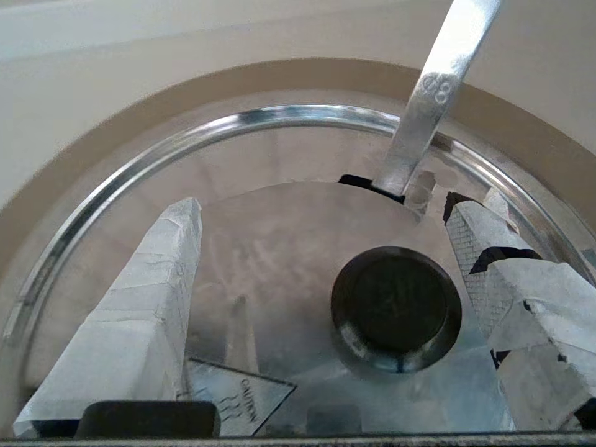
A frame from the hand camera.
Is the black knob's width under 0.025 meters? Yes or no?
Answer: no
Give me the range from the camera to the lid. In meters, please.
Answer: 0.178 meters
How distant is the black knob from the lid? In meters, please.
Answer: 0.058 meters
